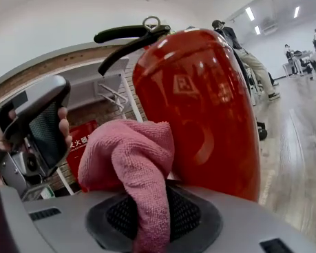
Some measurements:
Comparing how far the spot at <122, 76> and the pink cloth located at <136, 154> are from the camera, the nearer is the pink cloth located at <136, 154>.
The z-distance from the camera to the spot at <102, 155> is 7.5 cm.
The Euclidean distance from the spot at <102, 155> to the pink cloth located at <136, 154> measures 2.8 cm.
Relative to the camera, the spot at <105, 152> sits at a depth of 7.4 cm.
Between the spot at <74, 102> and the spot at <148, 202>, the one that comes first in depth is the spot at <148, 202>.
